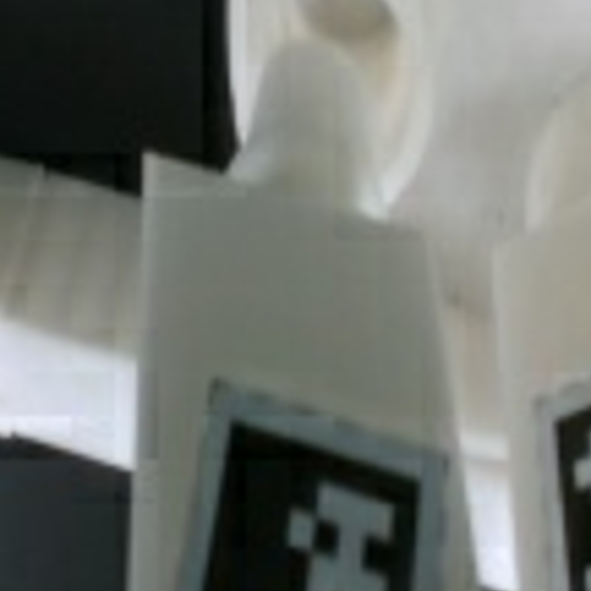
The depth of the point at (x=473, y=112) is 0.17 m.
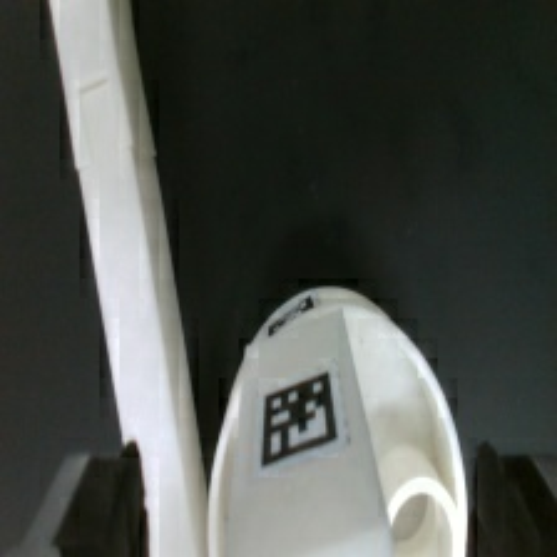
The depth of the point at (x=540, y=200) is 0.18 m.
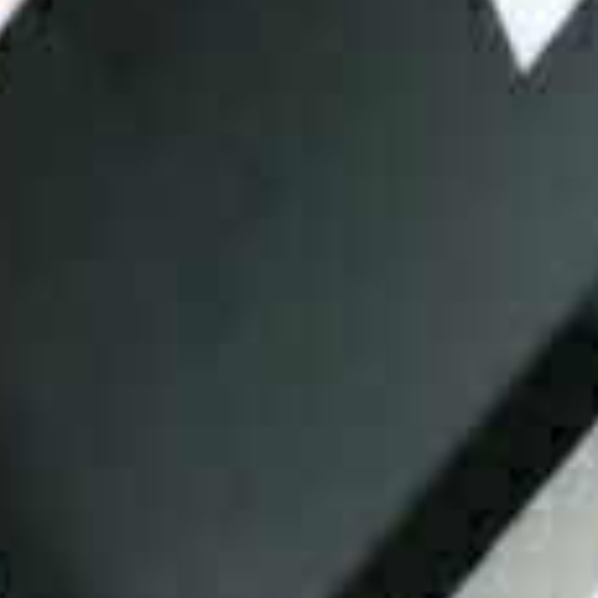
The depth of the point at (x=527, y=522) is 0.21 m.
